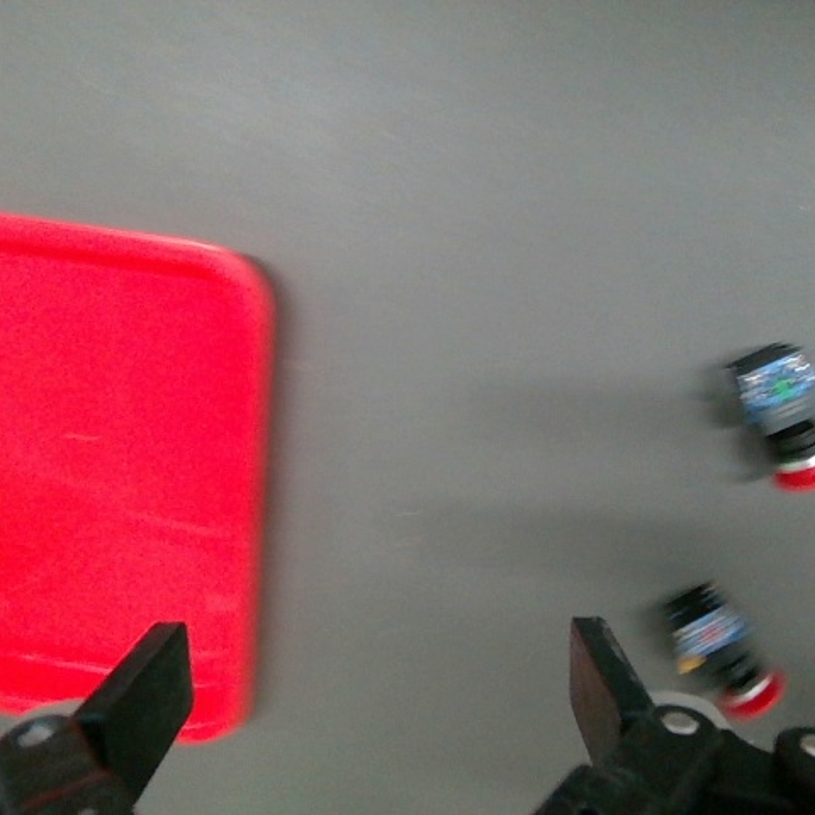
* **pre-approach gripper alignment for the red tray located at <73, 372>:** Left by 209 mm, up by 67 mm.
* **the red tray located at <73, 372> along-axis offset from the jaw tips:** 251 mm.
